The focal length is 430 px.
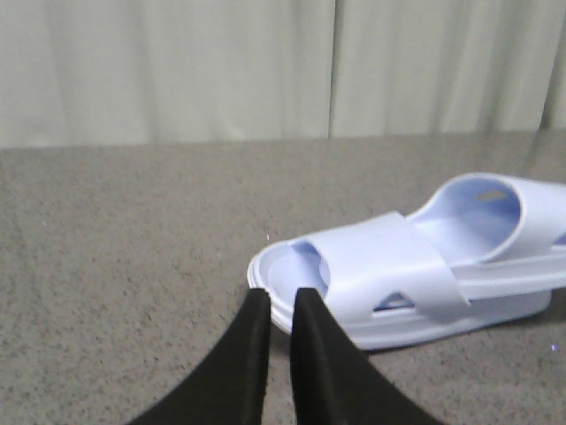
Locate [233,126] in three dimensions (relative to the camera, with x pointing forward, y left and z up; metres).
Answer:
(0.608, 0.071, 0.096)

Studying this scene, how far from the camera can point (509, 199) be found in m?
0.342

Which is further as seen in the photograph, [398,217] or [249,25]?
[249,25]

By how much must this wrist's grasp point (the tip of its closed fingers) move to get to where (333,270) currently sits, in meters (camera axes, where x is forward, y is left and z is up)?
(0.162, -0.032, -0.015)

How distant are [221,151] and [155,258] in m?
0.241

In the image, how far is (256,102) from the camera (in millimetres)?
598

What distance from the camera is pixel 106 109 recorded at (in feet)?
1.795

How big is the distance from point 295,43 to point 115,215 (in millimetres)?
325

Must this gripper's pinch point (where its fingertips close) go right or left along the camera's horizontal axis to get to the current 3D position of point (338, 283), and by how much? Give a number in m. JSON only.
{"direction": "right", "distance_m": 0.034}

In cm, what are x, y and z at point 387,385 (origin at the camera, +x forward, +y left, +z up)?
(7.3, -1.7, -3.2)

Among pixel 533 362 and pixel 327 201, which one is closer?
pixel 533 362

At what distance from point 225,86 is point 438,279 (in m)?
0.406

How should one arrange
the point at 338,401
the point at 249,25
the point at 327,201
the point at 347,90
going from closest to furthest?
1. the point at 338,401
2. the point at 327,201
3. the point at 249,25
4. the point at 347,90

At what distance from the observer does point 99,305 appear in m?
0.309

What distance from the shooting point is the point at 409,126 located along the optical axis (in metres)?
0.698

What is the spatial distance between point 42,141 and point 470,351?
0.518 metres

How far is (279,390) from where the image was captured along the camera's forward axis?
256 millimetres

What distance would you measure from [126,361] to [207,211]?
190 millimetres

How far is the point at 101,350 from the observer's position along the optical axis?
27.3 centimetres

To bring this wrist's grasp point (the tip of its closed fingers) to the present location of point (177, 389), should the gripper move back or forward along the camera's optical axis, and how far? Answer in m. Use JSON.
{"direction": "back", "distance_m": 0.048}

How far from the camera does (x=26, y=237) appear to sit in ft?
1.231

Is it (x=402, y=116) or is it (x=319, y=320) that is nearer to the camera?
(x=319, y=320)

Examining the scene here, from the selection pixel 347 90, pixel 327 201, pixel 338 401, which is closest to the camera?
pixel 338 401

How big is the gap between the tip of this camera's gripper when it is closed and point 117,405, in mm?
174

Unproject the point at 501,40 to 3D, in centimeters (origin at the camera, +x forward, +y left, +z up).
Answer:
(67.7, -33.5, 23.8)

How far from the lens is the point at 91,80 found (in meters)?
0.525

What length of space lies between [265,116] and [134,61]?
181 mm
